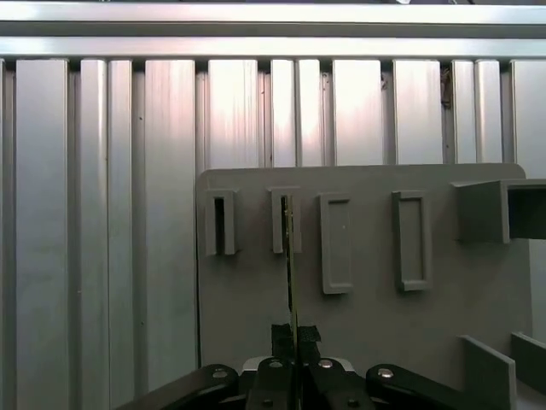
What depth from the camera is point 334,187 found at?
20.7 cm

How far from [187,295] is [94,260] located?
6.1cm

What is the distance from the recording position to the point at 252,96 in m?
0.213

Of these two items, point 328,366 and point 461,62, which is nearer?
point 328,366

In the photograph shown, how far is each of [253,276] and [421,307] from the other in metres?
0.105

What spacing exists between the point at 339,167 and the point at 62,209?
0.567ft

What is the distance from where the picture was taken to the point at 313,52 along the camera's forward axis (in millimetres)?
216

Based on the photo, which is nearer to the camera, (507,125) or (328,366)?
(328,366)

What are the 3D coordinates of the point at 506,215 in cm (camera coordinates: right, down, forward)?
(12.1, 0.3, 17.2)

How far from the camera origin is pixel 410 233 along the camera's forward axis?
200mm

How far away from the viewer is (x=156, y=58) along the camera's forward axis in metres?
0.215

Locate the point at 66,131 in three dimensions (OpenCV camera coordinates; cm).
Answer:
(-12.8, -4.9, 20.9)

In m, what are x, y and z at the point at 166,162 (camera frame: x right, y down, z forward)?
(-0.065, -0.029, 0.211)

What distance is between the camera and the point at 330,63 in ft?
0.717

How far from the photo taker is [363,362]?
206 mm

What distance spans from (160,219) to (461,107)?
0.207 meters

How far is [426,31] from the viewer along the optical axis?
21.9 centimetres

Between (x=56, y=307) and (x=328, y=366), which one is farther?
(x=56, y=307)

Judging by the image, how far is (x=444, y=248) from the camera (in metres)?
0.210

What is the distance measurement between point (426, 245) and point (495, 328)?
74 millimetres

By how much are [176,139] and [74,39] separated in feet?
0.295
